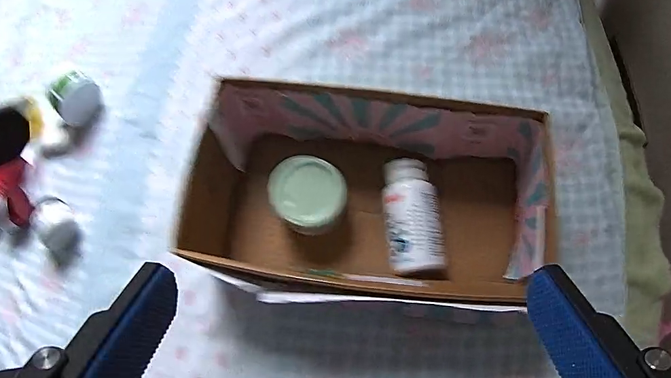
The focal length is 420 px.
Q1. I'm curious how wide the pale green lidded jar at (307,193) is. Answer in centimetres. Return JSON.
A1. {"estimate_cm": 7.9}

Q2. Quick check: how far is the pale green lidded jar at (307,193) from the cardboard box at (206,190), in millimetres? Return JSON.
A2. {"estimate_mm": 97}

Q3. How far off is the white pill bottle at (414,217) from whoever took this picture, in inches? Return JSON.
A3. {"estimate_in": 14.5}

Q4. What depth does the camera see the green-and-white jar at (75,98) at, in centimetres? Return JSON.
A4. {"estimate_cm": 45.8}

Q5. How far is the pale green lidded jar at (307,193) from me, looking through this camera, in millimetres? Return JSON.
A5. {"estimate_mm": 389}

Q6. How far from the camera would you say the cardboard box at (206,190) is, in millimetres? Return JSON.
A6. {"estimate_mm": 372}

